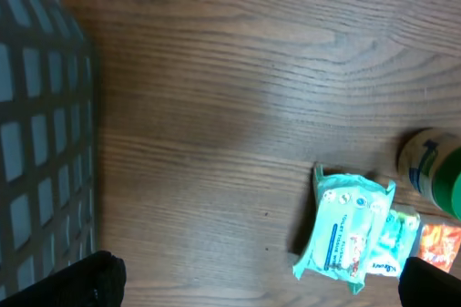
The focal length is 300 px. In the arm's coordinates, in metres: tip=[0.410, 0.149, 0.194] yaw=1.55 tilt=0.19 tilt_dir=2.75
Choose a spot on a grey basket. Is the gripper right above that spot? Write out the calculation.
Grey basket: pixel (30, 51)
Going straight down, the gripper lands at: (244, 141)
Offset right in the image ~ -0.109 m
Offset up in the image ~ 0.072 m
Image right, in the arm's axes = (cos(yaw), sin(yaw)) = (cos(1.55), sin(1.55)) = (0.021, 1.000)
Image up, in the arm's axes = (-sin(yaw), cos(yaw)) = (-1.000, 0.021)
Move = offset right * image right + offset up * image up = -0.109 * (0.021, 1.000) + 0.072 * (-1.000, 0.021) = (-0.074, -0.107) m
New position = tip + move = (0.410, 0.149) + (-0.074, -0.107) = (0.336, 0.042) m
Distance to move = sqrt((-0.074)**2 + (-0.107)**2) = 0.130 m
Lined up (within 0.02 m)? 0.130 >= 0.02, so no
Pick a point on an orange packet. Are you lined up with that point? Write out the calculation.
Orange packet: pixel (441, 240)
Going straight down, the gripper lands at: (244, 141)
Offset right in the image ~ 0.203 m
Offset up in the image ~ -0.099 m
Image right, in the arm's axes = (cos(yaw), sin(yaw)) = (cos(1.55), sin(1.55)) = (0.021, 1.000)
Image up, in the arm's axes = (-sin(yaw), cos(yaw)) = (-1.000, 0.021)
Move = offset right * image right + offset up * image up = 0.203 * (0.021, 1.000) + (-0.099) * (-1.000, 0.021) = (0.103, 0.201) m
New position = tip + move = (0.410, 0.149) + (0.103, 0.201) = (0.513, 0.350) m
Distance to move = sqrt(0.103**2 + 0.201**2) = 0.226 m
Lined up (within 0.02 m)? 0.226 >= 0.02, so no
